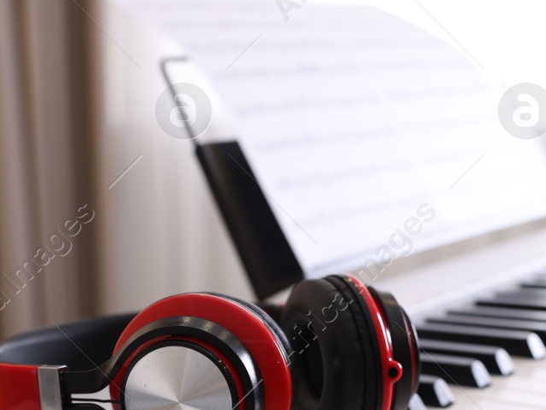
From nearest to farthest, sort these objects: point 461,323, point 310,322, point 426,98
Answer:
point 310,322
point 461,323
point 426,98

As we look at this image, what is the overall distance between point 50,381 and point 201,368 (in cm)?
10

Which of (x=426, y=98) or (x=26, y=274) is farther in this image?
(x=26, y=274)

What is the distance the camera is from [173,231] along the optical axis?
137 inches

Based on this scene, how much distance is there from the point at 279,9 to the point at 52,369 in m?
0.56

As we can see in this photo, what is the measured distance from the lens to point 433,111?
3.77 feet

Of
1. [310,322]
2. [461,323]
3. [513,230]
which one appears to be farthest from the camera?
[513,230]

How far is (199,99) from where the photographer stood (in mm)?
3261

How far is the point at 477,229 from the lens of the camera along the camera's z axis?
3.64 feet

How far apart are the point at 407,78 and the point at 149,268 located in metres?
2.40

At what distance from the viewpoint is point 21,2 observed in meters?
3.29

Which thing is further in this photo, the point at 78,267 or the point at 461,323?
the point at 78,267

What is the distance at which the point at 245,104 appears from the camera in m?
0.93

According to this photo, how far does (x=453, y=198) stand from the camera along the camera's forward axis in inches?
43.7

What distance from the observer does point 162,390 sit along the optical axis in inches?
22.8

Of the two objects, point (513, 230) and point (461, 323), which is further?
point (513, 230)

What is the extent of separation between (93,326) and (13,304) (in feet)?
9.16

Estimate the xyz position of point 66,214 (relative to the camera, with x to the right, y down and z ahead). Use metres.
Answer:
(-0.65, 0.03, 3.44)

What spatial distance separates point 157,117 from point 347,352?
2.89m

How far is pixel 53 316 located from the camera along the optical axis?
3.42 meters

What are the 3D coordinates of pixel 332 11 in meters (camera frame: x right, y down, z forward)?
(0.07, -0.21, 1.16)

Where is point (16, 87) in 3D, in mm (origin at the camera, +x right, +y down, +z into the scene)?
(-780, -356, 3343)

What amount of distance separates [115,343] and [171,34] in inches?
11.7
